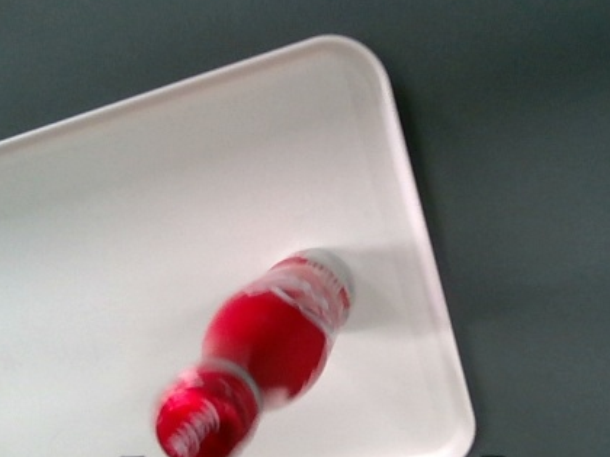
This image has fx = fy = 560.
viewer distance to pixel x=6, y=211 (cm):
35.4
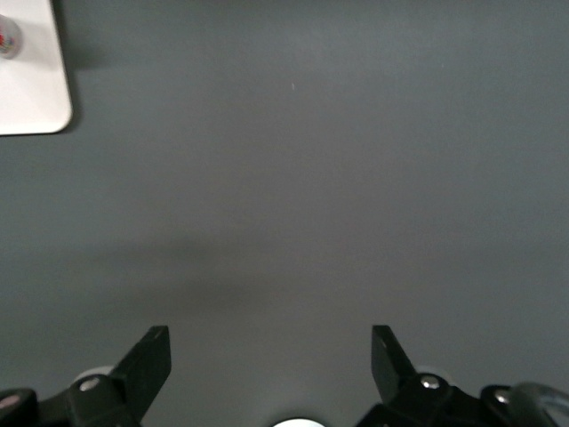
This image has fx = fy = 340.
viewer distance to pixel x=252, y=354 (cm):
59.6
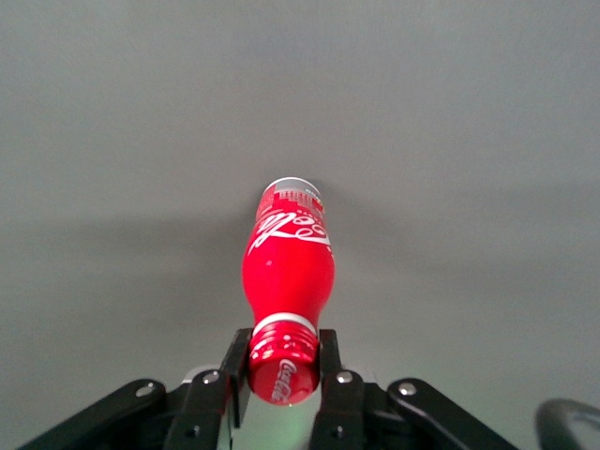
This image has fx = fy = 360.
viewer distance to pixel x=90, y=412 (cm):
9.6
